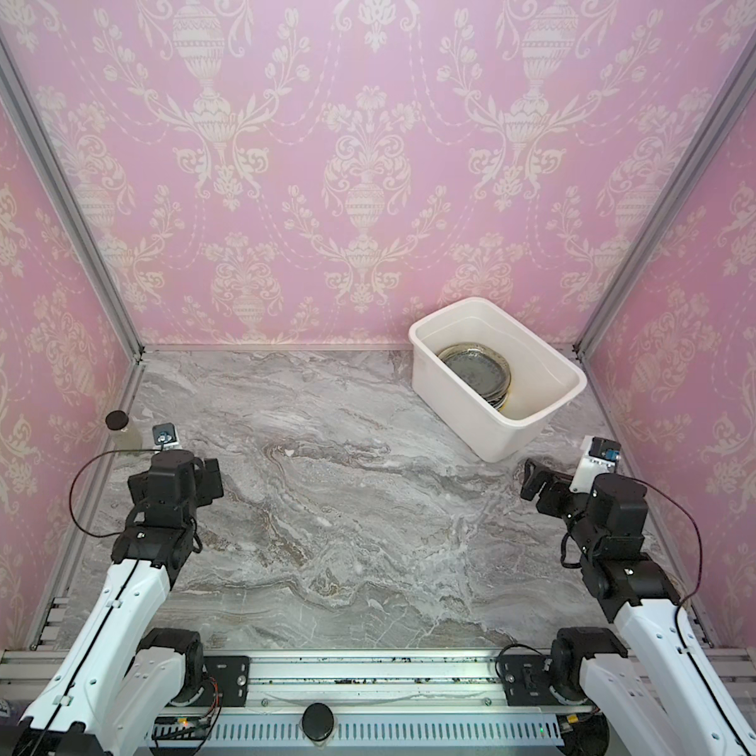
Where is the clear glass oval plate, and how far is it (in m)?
(489, 373), 1.115 m
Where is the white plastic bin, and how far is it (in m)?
(541, 376), 1.011 m
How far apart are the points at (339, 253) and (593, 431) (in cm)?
71.1
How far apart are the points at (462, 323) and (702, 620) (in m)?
0.737
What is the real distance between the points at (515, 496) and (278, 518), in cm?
49.1
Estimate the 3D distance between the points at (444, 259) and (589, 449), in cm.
54.4
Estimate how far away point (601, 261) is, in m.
1.070
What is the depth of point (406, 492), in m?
0.974
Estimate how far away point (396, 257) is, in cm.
106.0
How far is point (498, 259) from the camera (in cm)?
106.7
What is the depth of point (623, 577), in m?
0.569
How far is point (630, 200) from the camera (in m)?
0.955
